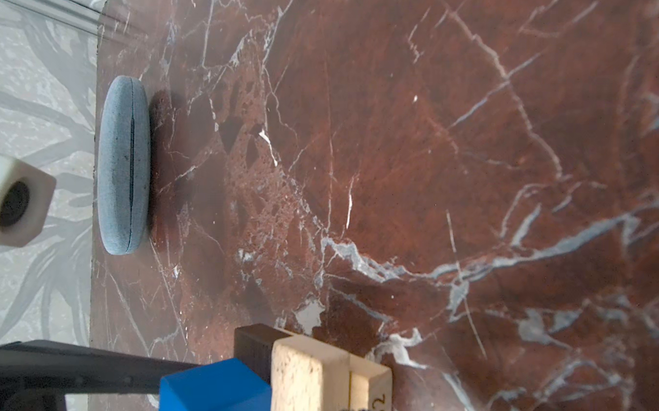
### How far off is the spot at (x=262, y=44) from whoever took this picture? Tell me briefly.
204 millimetres.

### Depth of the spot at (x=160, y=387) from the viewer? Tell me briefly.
Somewhere near 123 millimetres.

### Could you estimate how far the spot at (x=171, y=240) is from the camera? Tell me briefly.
Approximately 295 millimetres.

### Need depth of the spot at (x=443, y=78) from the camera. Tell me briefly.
114 millimetres or so.

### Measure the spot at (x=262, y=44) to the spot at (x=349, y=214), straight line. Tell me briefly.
It comes to 120 millimetres.

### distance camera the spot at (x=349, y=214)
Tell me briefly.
The spot at (x=349, y=214) sits about 141 millimetres away.

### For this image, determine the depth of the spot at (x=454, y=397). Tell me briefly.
Roughly 99 millimetres.

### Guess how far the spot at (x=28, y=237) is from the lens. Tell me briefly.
The spot at (x=28, y=237) sits about 149 millimetres away.

